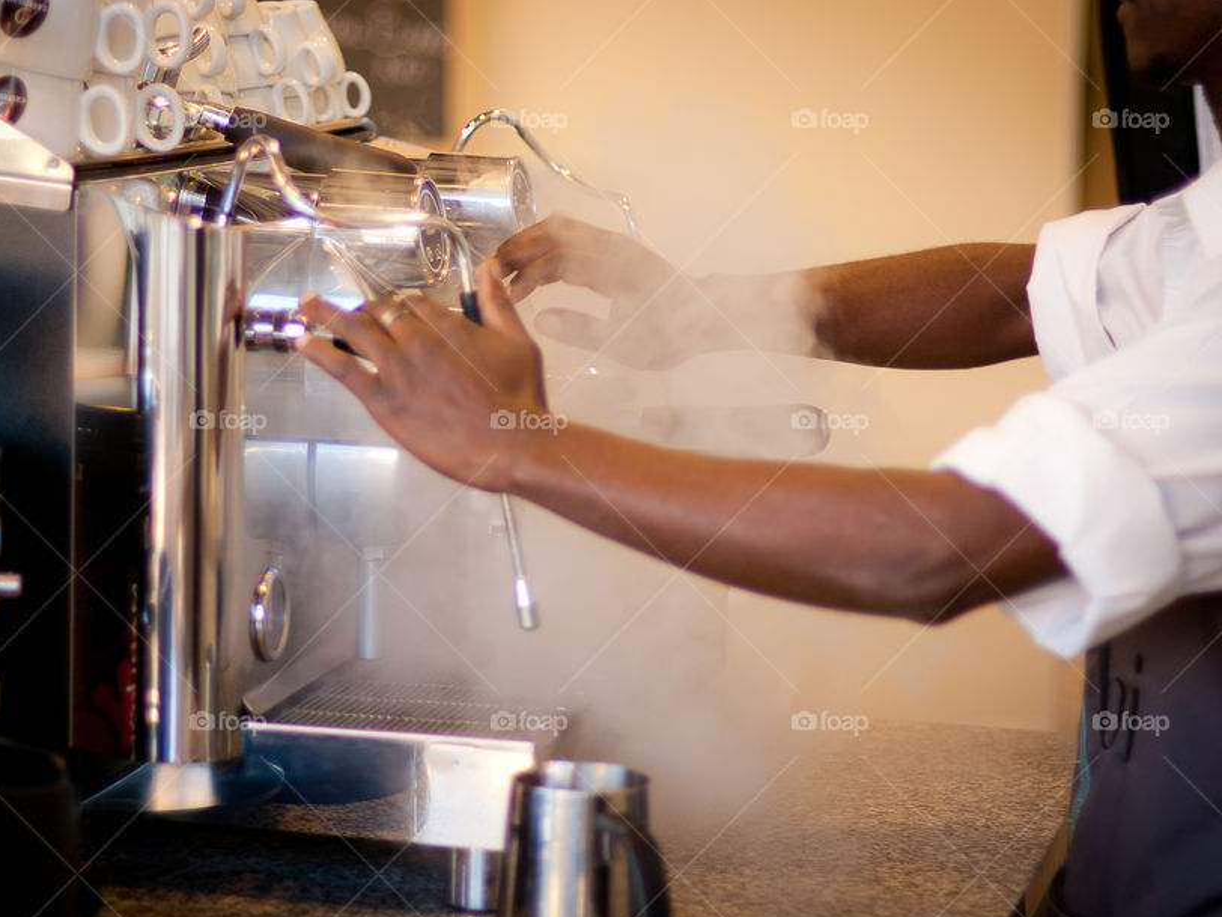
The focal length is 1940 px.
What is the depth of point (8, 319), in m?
1.223
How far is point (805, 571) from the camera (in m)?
1.080
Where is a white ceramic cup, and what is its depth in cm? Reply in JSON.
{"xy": [35, 106], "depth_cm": 138.3}
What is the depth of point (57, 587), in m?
1.210
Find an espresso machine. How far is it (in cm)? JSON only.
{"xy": [221, 472], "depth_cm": 115.6}
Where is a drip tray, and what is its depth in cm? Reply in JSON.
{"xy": [399, 758], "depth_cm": 128.5}
